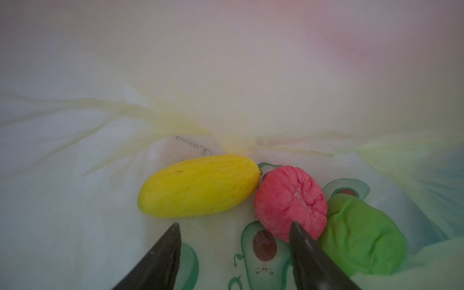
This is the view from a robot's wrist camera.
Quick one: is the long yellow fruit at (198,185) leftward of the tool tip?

Yes

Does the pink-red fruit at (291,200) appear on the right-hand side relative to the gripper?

Yes

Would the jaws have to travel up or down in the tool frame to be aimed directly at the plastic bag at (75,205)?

Down

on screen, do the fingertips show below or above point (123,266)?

Above

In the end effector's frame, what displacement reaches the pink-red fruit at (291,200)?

57 mm right, 34 mm down, 53 mm forward

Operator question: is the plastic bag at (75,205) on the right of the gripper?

No

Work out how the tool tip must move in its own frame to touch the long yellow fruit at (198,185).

34 mm left, 22 mm down, 60 mm forward

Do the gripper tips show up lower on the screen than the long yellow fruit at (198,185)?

Yes

